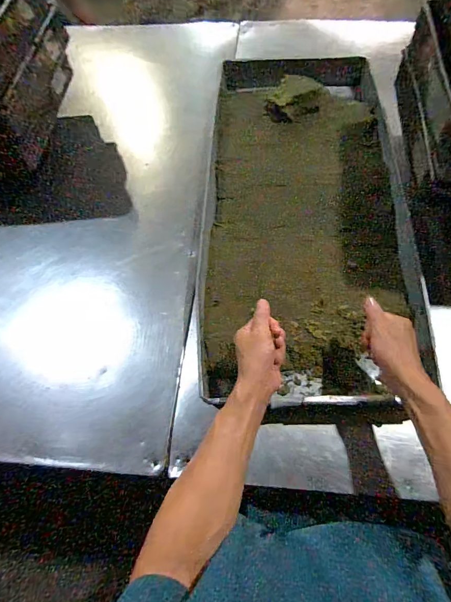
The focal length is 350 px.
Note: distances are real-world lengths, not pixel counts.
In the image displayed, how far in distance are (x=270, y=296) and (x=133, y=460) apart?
1.165 ft

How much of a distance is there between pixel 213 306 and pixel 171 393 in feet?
0.543

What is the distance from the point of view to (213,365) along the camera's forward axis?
1.906 feet

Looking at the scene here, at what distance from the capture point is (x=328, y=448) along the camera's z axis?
1.690ft

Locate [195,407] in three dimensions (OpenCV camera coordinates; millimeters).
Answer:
(-49, 181, 597)

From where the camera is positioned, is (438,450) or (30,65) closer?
(438,450)

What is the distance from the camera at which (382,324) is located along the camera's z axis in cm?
45.4

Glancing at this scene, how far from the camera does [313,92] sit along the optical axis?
818 mm

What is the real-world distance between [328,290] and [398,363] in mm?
213

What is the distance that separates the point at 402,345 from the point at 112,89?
4.317 feet

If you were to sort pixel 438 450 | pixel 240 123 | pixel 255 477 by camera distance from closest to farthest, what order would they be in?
pixel 438 450 → pixel 255 477 → pixel 240 123

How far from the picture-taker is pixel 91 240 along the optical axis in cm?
77.7

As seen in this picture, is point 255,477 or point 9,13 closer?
point 255,477

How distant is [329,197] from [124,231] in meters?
0.441

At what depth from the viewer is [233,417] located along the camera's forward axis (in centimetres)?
41.5

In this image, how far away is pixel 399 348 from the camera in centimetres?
43.3

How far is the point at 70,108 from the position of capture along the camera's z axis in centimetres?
122.0

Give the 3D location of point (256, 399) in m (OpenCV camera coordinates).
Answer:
(0.040, 0.125, 0.438)

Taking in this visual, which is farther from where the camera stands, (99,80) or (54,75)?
(99,80)

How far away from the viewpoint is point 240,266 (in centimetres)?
65.3

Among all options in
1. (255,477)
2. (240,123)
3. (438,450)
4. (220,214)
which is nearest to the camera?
(438,450)

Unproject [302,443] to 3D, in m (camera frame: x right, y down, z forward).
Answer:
(0.118, 0.217, 0.521)

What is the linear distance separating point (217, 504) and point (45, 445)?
13.95 inches
